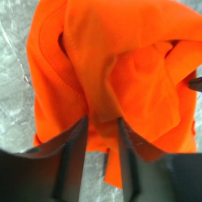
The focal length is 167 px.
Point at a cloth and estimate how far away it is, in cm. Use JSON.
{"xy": [122, 61], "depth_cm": 12.5}
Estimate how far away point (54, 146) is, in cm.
8.2
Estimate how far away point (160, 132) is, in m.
0.17
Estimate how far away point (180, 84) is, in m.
0.18
